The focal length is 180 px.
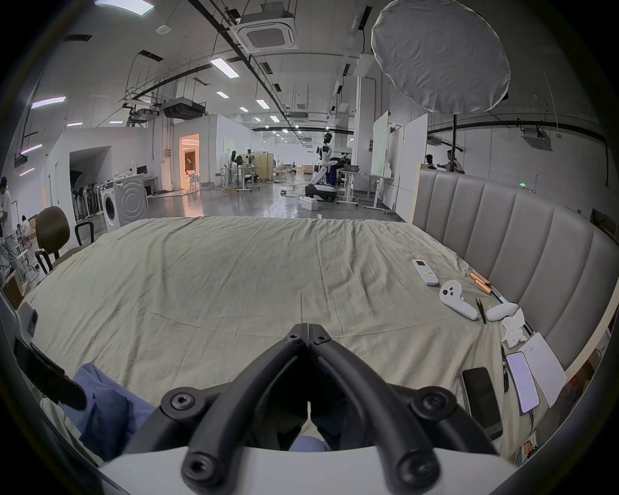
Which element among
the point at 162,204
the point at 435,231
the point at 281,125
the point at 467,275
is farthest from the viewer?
the point at 281,125

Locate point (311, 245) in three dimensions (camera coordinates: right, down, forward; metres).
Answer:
(0.007, -0.010, 0.678)

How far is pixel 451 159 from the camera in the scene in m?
1.009

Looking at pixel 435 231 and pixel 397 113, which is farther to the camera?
pixel 397 113

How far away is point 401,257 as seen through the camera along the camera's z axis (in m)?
0.612

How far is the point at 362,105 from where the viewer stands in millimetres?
4538

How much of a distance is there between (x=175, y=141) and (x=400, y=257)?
8.699 m

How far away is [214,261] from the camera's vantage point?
526mm

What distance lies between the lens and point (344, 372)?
0.057 metres

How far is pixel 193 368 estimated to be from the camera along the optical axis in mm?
216

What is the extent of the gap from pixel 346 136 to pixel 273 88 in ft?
12.243

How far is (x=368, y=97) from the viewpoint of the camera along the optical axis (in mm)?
4376

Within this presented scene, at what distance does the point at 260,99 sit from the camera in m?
5.474

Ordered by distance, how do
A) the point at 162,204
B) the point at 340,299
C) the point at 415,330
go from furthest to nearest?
the point at 162,204
the point at 340,299
the point at 415,330

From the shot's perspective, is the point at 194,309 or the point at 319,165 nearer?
the point at 194,309

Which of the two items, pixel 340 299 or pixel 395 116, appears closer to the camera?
pixel 340 299

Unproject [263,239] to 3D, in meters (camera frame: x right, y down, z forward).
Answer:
(-0.182, -0.031, 0.702)

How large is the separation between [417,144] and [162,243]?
10.352 feet

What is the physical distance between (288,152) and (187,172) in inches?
168.50

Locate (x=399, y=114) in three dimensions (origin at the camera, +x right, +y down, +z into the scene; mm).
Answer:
(3161, -4711, 4836)

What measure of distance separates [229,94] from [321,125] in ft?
13.092

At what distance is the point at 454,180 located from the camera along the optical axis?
619mm

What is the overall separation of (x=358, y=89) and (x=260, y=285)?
6.835 metres
